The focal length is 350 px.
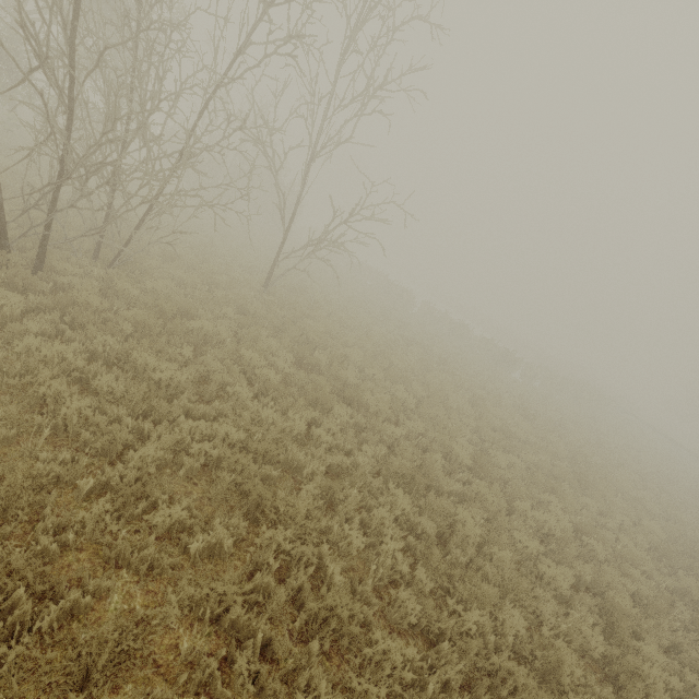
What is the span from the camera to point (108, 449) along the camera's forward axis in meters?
4.80

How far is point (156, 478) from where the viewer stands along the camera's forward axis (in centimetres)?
489

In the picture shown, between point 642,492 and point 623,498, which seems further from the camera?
point 642,492

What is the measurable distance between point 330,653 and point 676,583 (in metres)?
9.76

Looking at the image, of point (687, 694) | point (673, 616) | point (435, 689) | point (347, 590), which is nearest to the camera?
point (435, 689)

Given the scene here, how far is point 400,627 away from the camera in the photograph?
4719mm

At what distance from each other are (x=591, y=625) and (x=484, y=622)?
8.61ft

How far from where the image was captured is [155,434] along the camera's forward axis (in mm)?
5086

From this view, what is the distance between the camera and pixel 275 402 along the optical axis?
305 inches

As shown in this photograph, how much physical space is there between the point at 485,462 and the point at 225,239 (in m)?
17.4

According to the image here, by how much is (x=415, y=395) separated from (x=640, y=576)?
691cm

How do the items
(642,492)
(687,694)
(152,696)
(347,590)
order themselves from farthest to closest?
(642,492)
(687,694)
(347,590)
(152,696)

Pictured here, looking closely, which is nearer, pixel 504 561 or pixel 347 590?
pixel 347 590

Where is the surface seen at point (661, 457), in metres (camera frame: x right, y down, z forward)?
(20.90, 7.21, 23.42)

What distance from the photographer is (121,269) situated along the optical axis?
966cm

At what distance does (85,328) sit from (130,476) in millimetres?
3604

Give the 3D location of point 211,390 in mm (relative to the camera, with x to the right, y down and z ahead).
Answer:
(-2764, 819, 6992)

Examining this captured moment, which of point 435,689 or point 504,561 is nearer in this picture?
point 435,689

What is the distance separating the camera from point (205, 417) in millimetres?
6387

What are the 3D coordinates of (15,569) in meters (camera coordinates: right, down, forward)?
(-2.93, 1.93, 3.06)

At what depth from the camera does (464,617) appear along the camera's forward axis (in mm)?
4680

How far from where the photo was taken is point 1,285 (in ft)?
22.2
